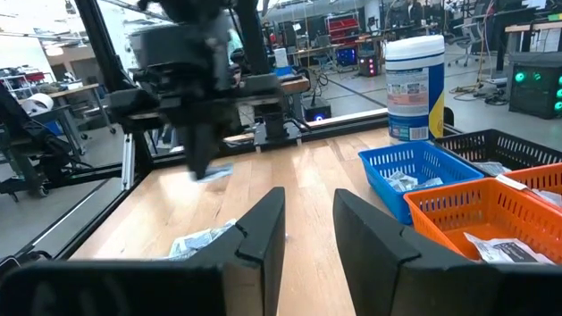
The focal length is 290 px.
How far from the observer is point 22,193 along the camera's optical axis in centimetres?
264.5

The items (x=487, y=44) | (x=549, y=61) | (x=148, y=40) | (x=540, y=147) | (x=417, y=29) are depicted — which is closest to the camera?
(x=148, y=40)

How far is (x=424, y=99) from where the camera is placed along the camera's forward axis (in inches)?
21.28

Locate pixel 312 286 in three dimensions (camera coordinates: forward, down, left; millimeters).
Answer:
(321, 143, -35)

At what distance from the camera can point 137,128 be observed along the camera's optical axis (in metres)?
0.343

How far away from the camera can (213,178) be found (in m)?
0.623

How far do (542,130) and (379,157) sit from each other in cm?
244.7

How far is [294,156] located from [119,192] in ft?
1.281

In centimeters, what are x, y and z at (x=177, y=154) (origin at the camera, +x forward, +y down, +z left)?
(75.9, -0.8, 27.1)

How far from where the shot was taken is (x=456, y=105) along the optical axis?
3064mm

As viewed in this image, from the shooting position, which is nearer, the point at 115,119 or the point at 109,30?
the point at 115,119

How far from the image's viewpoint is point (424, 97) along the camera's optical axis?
53.9 centimetres

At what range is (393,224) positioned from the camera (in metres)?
0.074

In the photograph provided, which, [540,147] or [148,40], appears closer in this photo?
[148,40]

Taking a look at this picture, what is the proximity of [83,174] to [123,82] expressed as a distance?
282 millimetres

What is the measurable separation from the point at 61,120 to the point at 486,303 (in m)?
3.611

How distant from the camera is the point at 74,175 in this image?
73.6 cm

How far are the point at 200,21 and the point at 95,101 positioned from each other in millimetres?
3923

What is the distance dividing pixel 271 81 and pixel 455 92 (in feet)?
12.120

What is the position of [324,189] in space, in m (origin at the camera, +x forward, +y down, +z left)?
(0.517, 0.057, -0.078)

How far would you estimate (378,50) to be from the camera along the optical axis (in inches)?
168.97

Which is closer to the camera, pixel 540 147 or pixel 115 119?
pixel 115 119

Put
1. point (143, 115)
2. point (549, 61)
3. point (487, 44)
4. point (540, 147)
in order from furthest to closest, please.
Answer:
point (487, 44), point (549, 61), point (540, 147), point (143, 115)
